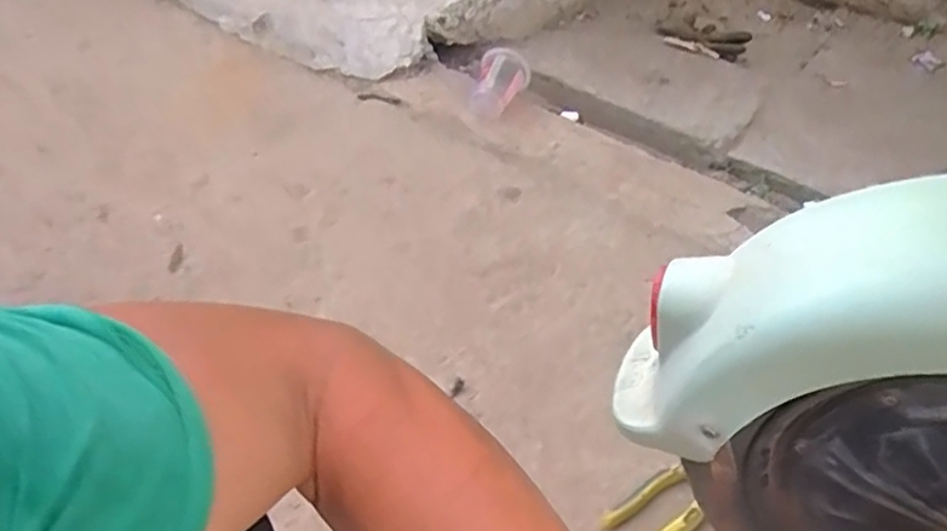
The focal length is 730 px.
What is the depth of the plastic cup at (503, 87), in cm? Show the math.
Edge pixels: (511, 48), (489, 119)
Real size: about 12.4 cm
Size in the image = sqrt((511 - 489)^2 + (119 - 48)^2) = 74 px
Depth = focal length * real size / size in the image = 730 * 12.4 / 74 = 122.3 cm
